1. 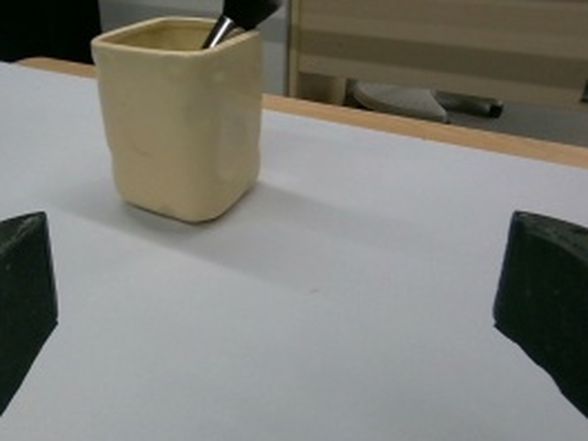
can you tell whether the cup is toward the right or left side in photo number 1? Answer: left
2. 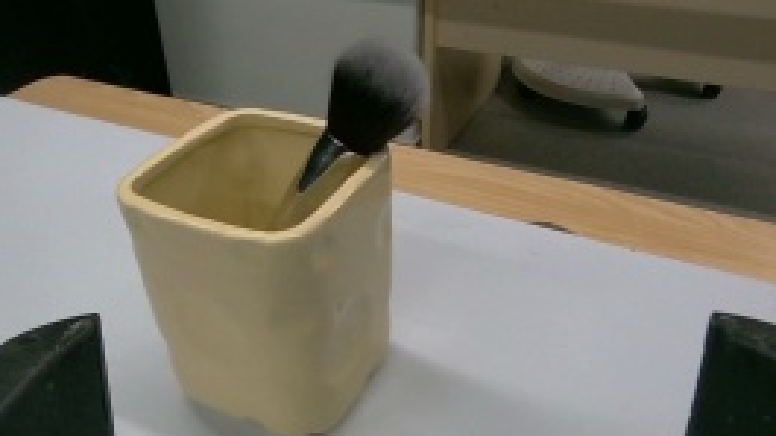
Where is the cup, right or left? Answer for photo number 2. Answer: left
